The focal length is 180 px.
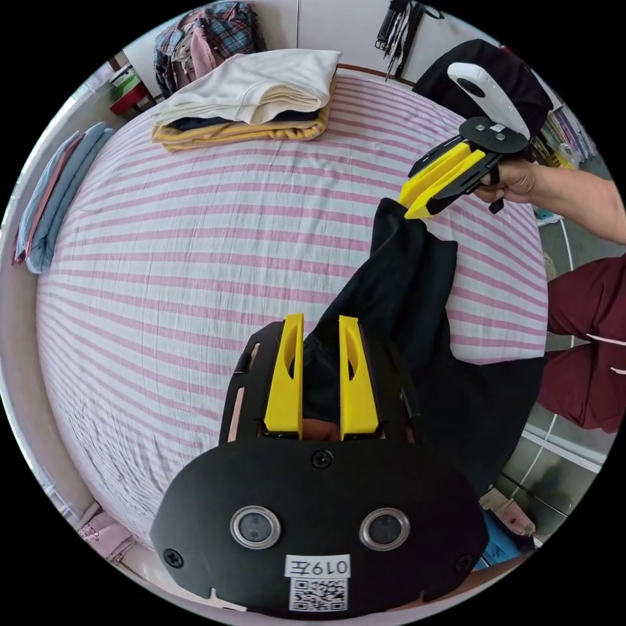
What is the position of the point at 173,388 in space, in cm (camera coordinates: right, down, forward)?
(-25.5, 12.6, 25.7)

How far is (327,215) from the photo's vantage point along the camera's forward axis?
0.267 m

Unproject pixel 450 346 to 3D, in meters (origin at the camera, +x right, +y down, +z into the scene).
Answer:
(0.246, 0.052, 0.281)

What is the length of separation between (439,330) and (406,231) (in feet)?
0.553

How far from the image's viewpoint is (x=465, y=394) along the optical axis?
0.265 meters

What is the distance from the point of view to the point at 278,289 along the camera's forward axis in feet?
0.876

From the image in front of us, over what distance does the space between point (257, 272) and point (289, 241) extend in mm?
68

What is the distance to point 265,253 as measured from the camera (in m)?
0.264

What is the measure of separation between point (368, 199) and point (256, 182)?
19.3 cm

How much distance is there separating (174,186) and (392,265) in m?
0.438

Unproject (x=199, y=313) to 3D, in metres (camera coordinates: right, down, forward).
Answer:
(-0.185, -0.007, 0.260)

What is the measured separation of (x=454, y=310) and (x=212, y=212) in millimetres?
460

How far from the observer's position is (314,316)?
0.269m

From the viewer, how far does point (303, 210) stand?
0.868ft

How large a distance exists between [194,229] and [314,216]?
8.11 inches

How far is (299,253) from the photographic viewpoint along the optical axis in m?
0.267

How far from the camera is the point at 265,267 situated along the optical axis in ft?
0.869

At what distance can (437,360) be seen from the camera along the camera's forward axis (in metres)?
0.268
